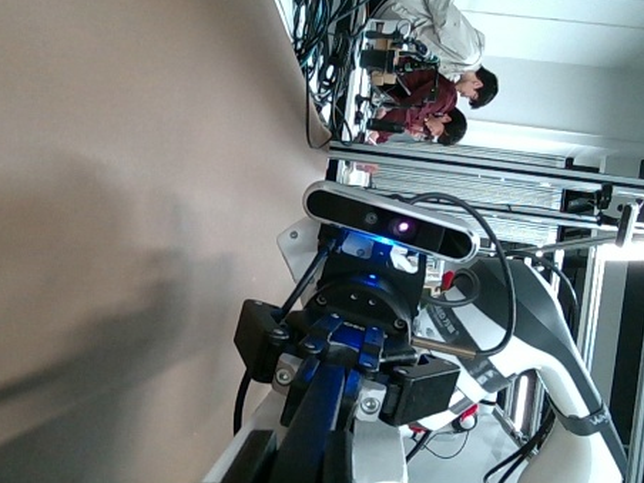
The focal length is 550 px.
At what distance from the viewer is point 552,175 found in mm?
1362

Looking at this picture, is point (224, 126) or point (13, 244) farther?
point (224, 126)

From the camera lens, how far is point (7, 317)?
0.271 meters

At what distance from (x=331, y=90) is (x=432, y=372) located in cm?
104.4

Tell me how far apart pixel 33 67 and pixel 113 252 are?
0.138 metres

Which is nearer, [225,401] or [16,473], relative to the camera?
[16,473]

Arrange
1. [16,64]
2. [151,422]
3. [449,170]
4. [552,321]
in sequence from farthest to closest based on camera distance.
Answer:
[449,170], [552,321], [151,422], [16,64]

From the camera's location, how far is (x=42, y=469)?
1.034 feet

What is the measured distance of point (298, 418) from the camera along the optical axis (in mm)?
163

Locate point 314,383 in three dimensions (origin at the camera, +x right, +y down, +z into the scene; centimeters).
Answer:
(-0.3, 5.2, 19.9)

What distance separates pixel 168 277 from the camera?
18.63 inches

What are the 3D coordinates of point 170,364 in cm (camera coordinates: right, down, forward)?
(-13.8, 11.2, 50.3)

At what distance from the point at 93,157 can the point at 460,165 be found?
117.3cm

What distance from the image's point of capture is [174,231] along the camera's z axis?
0.475 m

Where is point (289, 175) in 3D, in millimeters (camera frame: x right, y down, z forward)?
(-57, -117, 993)

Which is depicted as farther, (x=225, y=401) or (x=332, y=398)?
(x=225, y=401)

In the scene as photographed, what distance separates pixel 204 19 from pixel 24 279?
29.6cm

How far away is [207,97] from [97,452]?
31.4 cm

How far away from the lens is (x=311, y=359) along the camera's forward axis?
250 mm

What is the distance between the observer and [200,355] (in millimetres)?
588

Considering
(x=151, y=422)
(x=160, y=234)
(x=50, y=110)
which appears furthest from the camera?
(x=151, y=422)

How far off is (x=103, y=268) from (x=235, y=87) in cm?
30.3

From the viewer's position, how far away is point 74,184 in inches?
12.39
